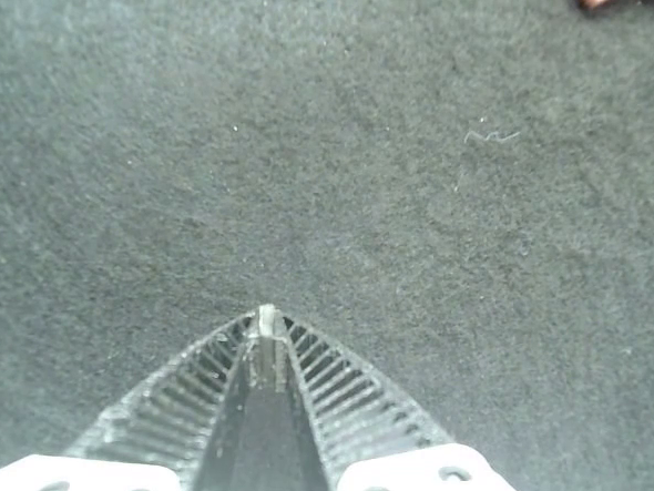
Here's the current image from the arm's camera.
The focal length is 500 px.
Q1. Looking at this photo, what's the depth of the point at (163, 443)? Give it in centimetres. A rough figure will do.
A1. 8

Q2. Looking at this photo, what's the depth of the point at (502, 263)? Give it in centimetres. A rough figure will do.
A2. 14

Q3. Looking at this photo, what's the depth of the point at (261, 264)? Give it in centimetres. A rough figure will do.
A3. 14

Q4. Looking at this photo, what's the depth of the point at (164, 19)? Give it in centimetres. A rough figure will do.
A4. 14

Q5. Looking at this photo, what's the depth of the point at (52, 216)? Give it in centimetres. A rough figure will do.
A5. 13

Q6. Looking at this photo, what's the depth of the point at (494, 122)? Give it in centimetres. A rough figure will do.
A6. 14

Q7. distance from camera to the point at (324, 105)? Give it in centimetres. A rough figure will do.
A7. 14

Q8. how far between the point at (52, 216) and the point at (261, 264)
Give it in centimetres. A rough figure will do.
A8. 6

